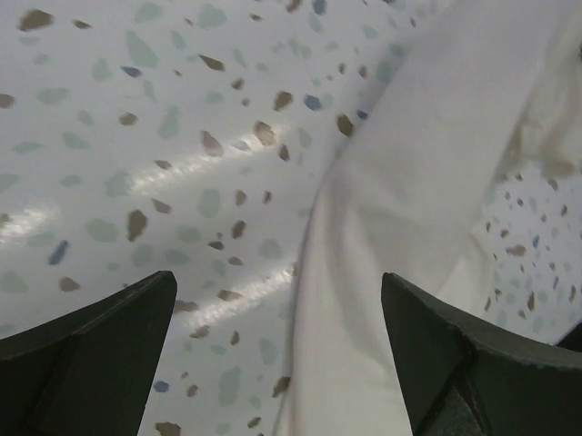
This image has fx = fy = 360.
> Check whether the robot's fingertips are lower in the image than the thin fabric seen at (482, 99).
yes
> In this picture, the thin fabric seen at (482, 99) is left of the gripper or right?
right
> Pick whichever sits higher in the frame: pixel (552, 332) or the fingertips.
the fingertips
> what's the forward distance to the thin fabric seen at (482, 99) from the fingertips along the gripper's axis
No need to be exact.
~12 cm
